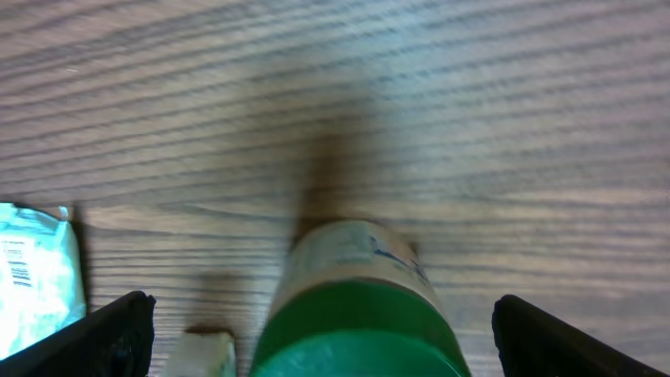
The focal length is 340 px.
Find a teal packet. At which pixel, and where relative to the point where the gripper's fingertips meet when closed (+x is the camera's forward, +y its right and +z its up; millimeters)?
(37,272), offset (57, -133, -4)

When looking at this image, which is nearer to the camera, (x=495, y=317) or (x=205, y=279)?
(x=495, y=317)

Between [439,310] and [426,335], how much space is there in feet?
0.07

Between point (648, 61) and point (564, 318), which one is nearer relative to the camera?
point (648, 61)

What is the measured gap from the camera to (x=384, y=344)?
0.261 feet

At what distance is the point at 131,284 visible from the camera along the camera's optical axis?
17.3 centimetres

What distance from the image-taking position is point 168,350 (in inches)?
7.15

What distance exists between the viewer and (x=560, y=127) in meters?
0.15

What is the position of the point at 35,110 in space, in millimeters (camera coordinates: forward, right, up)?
(154, -136, 35)

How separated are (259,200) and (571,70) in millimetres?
150

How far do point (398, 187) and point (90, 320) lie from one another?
12.3 centimetres

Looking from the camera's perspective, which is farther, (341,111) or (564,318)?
(564,318)

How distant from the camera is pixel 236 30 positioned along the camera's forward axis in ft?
0.47

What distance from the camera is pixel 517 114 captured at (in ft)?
0.49

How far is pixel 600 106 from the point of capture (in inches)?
5.82

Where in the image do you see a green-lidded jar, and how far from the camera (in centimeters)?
(356, 325), 8.2 centimeters

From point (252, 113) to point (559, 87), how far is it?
135 millimetres

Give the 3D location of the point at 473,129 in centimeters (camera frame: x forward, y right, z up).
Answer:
(15.1, 6.3, 2.6)

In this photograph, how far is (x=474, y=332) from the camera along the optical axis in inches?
6.87
